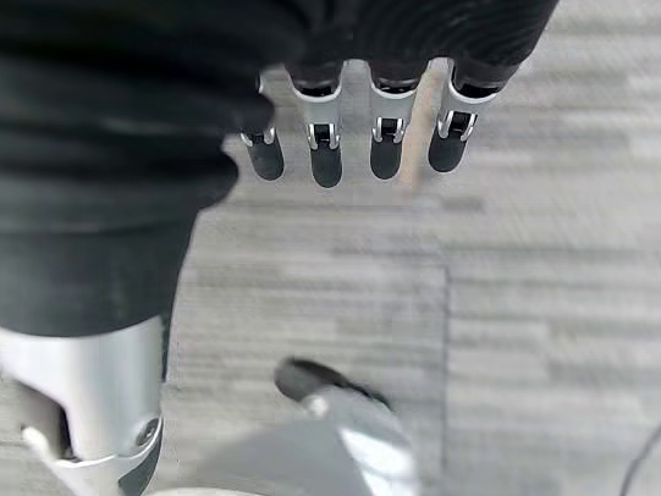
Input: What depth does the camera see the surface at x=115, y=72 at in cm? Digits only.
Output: 4.7
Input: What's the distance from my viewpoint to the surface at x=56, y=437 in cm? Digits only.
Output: 6.7
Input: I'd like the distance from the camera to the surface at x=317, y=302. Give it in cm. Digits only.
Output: 62.5
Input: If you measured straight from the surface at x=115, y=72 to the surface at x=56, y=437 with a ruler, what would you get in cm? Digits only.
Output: 6.3
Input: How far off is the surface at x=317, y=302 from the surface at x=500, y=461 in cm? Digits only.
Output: 36.3
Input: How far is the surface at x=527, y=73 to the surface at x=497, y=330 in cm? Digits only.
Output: 40.3
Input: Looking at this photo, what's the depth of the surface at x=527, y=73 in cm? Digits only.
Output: 63.3
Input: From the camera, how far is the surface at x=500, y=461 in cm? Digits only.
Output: 58.0
